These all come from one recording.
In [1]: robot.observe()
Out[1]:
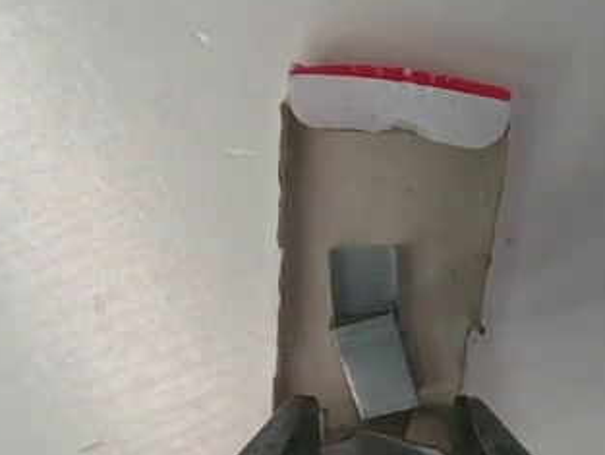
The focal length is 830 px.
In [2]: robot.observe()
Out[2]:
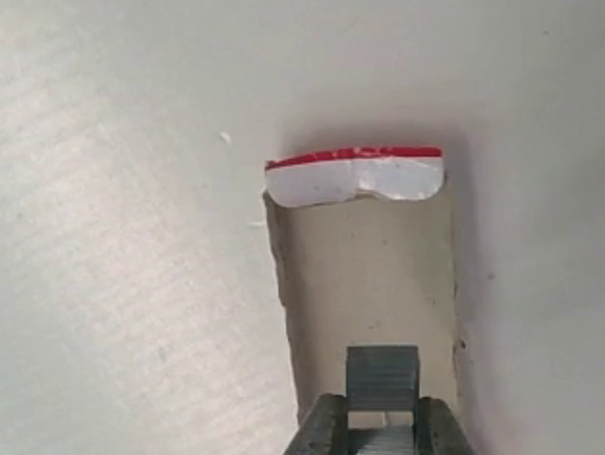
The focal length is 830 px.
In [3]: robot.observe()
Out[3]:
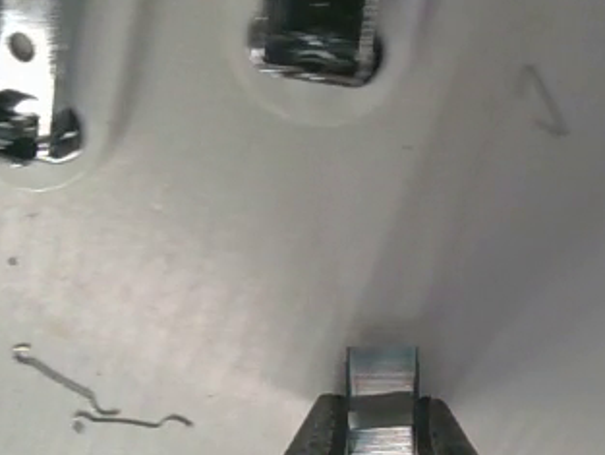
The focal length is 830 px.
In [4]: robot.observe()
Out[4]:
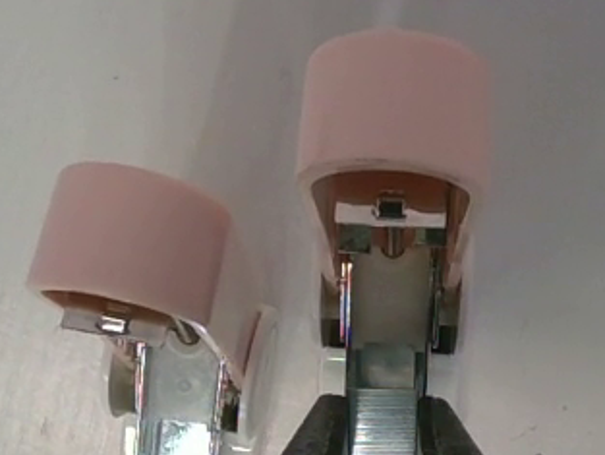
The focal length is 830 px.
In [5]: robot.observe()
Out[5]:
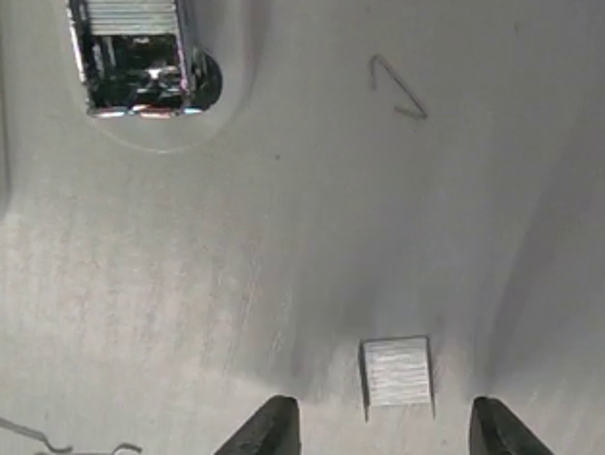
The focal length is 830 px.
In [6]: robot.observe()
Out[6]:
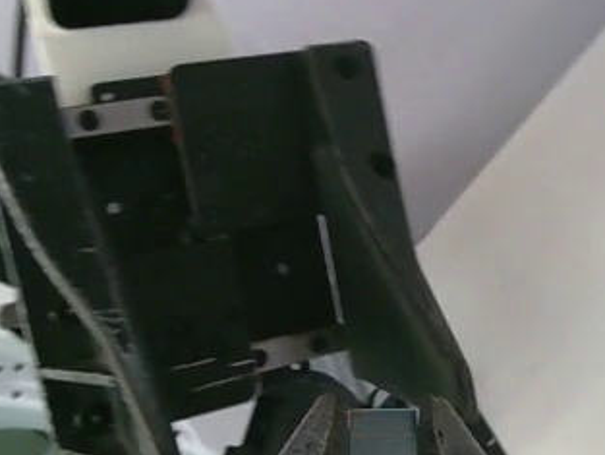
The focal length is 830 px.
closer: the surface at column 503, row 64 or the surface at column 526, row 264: The surface at column 526, row 264.
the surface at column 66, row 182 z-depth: 0.220 meters.
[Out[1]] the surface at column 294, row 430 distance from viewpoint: 0.119 meters.
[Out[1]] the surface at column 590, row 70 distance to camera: 0.147 meters.
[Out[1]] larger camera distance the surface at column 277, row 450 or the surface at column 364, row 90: The surface at column 364, row 90.
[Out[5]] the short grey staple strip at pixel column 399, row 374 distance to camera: 0.151 meters.
